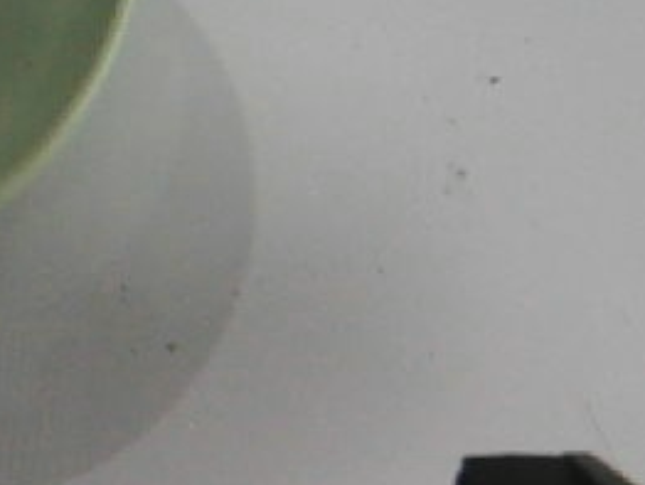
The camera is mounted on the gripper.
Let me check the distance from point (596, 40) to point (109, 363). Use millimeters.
132 millimeters
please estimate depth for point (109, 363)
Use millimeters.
267 millimeters
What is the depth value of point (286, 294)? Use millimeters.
272 millimeters
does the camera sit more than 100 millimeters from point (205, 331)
Yes
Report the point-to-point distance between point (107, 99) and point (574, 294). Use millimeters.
113 millimeters
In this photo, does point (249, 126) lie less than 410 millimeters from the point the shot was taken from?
Yes
